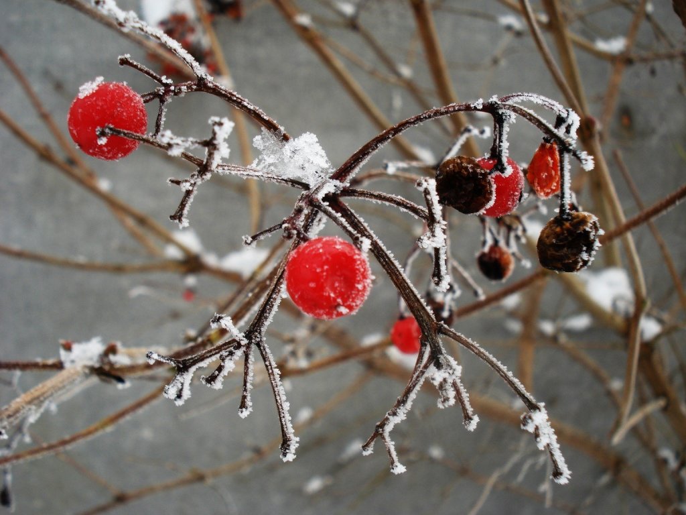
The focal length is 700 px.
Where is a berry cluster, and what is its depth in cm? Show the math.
Location: (340, 259)
Edge pixels: (73, 136), (579, 267)
Span in pixels = √((579 − 73)² + (267 − 136)²) = 523 px
Actual span ≈ 5.8 cm
Distance = focal length × actual span ÷ span in pixels = 700 × 5.8 ÷ 523 = 7.8 cm
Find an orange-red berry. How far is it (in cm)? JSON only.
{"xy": [544, 170], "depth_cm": 8.4}
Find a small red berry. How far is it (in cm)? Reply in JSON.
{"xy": [327, 277], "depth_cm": 7.4}
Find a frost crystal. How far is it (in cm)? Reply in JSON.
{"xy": [291, 157], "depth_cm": 8.1}
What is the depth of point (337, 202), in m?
0.078
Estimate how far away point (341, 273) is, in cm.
7.5
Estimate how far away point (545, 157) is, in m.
0.084
